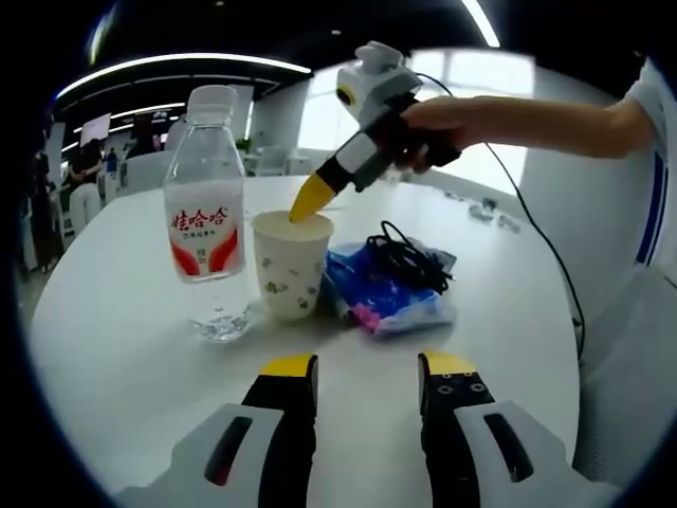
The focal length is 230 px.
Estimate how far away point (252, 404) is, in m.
0.06
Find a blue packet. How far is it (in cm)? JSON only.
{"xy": [394, 297], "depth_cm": 19.8}
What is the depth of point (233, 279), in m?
0.13
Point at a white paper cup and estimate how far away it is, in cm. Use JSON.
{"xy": [289, 267], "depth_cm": 15.1}
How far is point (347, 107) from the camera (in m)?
0.20
